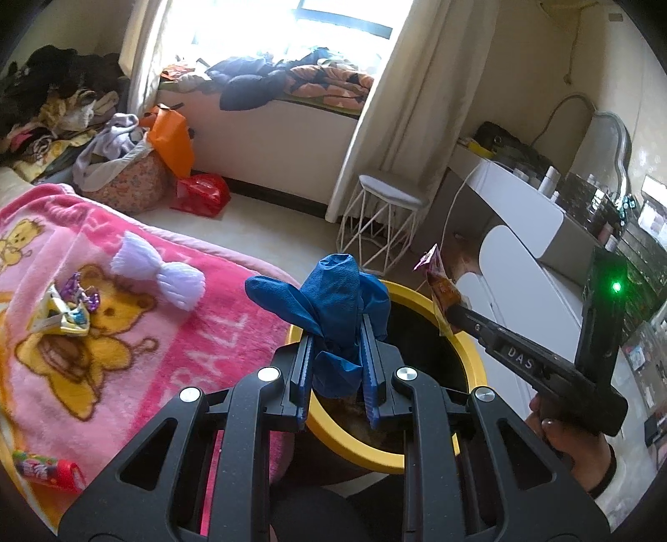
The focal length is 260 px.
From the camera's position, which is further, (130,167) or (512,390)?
(130,167)

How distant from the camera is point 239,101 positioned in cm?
115.8

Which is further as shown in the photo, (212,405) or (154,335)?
(154,335)

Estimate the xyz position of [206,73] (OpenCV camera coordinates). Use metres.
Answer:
(-0.829, -1.258, 1.170)

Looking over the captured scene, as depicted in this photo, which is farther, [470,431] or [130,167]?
[130,167]

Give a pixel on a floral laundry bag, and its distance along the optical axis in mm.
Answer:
[125, 183], 955 mm

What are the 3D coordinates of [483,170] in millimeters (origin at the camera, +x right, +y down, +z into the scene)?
(590, -376, 838)

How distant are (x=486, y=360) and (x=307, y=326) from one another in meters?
0.667

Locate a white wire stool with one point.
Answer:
(383, 225)

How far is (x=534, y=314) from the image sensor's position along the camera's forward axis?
1.487 feet

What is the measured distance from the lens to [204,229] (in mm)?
1210

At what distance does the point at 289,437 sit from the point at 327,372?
0.636 ft

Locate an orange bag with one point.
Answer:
(173, 137)

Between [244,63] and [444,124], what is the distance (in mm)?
1186

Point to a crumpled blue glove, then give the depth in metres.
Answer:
(333, 300), 0.115 metres

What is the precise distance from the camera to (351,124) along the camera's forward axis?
4.060 ft

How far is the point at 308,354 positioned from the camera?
94 millimetres

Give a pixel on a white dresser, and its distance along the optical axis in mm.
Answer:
[542, 250], 475 mm

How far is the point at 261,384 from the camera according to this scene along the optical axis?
0.073 meters

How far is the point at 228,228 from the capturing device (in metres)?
1.277

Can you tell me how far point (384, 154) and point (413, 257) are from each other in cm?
65.1

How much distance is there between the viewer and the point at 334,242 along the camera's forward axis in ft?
4.703

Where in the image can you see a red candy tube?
(46,469)
